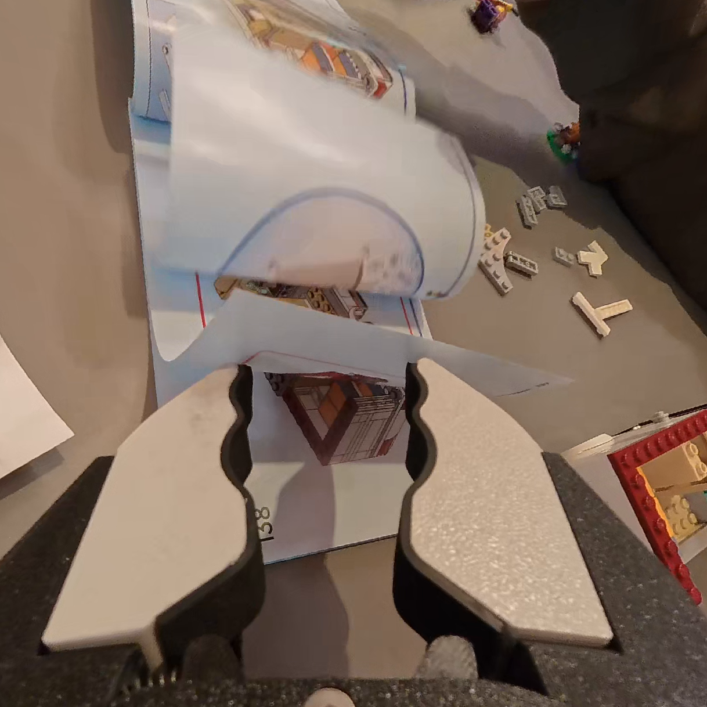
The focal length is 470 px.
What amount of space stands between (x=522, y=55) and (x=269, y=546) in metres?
0.449

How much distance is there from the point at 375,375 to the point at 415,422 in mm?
43

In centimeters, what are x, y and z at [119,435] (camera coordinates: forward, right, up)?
(15.0, -7.9, -2.8)

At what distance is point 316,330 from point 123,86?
0.569ft

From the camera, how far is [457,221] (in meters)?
0.201

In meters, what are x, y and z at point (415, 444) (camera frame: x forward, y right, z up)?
(0.102, 0.013, -0.021)

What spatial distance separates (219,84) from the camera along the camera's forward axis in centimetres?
15.5

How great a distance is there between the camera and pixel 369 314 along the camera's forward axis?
0.724 feet

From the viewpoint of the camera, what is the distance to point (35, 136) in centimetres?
18.4

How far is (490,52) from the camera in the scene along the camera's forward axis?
40.3 centimetres

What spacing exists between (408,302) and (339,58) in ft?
0.364

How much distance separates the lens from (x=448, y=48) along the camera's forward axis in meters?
0.373

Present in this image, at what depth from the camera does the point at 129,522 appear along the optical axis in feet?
0.239

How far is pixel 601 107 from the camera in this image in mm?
325

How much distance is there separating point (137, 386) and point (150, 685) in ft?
0.384

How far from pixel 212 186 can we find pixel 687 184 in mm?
337

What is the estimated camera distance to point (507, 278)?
28.4 centimetres

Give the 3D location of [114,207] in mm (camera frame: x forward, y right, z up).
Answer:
(187, -95, 56)
